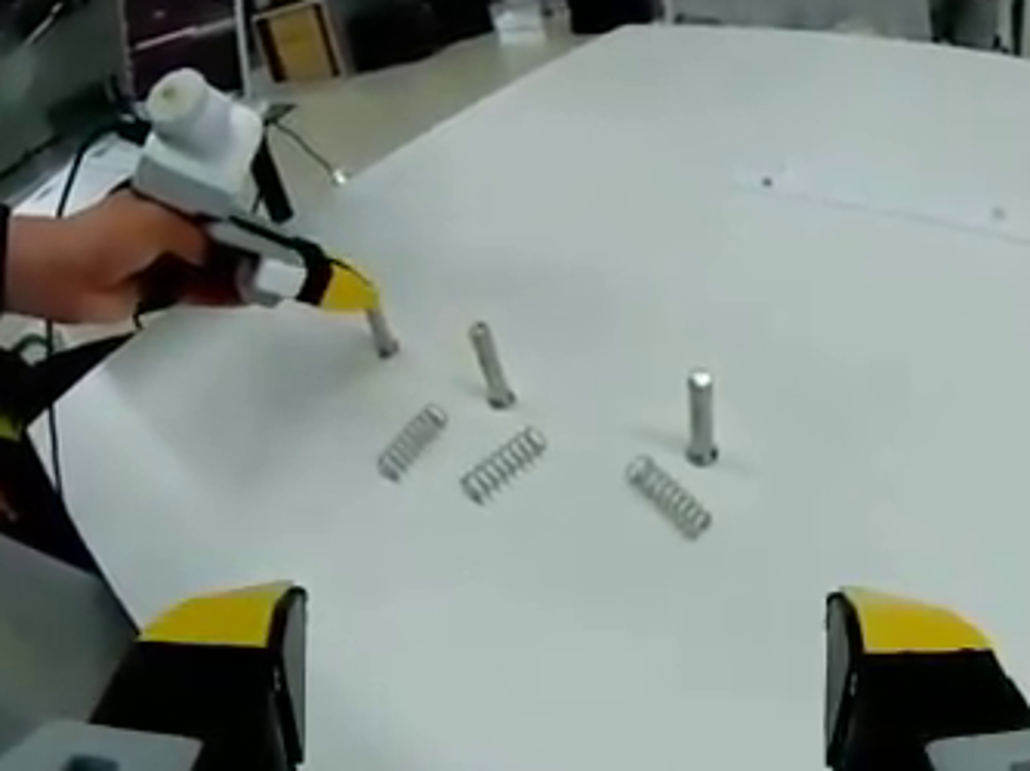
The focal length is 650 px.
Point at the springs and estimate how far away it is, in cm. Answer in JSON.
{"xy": [504, 467], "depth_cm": 35.8}
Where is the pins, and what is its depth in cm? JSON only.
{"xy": [491, 365], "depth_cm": 38.2}
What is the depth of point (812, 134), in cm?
65.0
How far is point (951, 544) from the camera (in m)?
0.259
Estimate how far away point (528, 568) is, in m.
0.304
